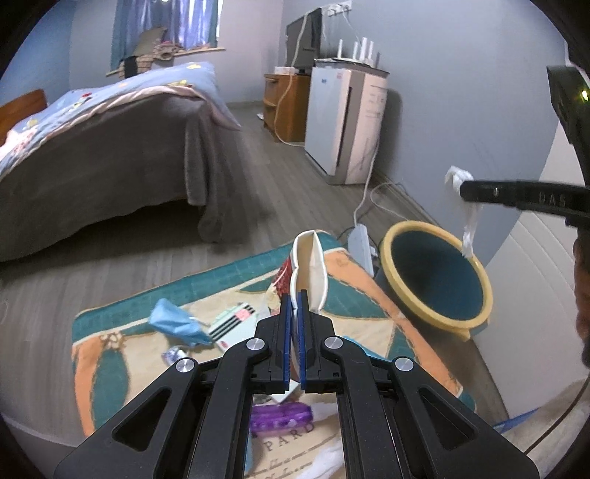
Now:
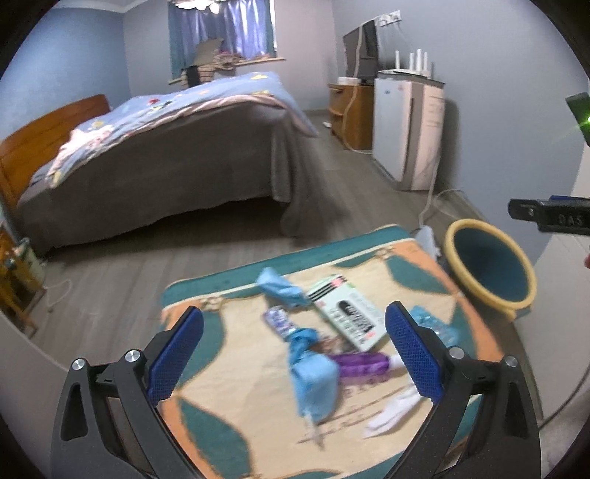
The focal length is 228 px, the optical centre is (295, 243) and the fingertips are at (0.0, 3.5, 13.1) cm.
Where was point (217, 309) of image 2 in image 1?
[118, 348]
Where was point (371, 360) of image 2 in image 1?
[290, 410]
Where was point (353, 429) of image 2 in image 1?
out of view
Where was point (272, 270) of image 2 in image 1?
[167, 303]
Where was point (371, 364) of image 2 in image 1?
[290, 415]
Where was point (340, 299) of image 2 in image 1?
[246, 336]
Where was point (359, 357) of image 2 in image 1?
[275, 408]
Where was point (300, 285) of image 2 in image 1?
[202, 317]
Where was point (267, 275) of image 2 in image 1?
[161, 311]
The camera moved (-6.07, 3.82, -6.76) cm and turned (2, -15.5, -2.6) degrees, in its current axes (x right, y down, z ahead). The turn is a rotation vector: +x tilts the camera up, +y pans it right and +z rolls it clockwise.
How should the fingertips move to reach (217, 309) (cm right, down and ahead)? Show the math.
In image 1: (118, 348)
Lens distortion: too large to triangulate
Depth ≈ 34.3 cm
Right of the camera ≈ -12.7 cm
Down from the camera ≈ 10.7 cm
Offset = (right, down, depth) − fingertips = (-12.7, 10.7, 34.3) − (0.0, 3.5, 13.1) = (-12.7, 7.2, 21.2) cm
Between the fingers? no
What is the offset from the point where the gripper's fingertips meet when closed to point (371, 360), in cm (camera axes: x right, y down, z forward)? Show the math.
In image 1: (290, 410)
Lens distortion: too large to triangulate
Depth ≈ 24.5 cm
Right of the camera ≈ 9.5 cm
Down from the camera ≈ 14.6 cm
Offset = (right, down, depth) − fingertips = (9.5, 14.6, 24.5) − (0.0, 3.5, 13.1) = (9.5, 11.1, 11.4) cm
Between the fingers? no
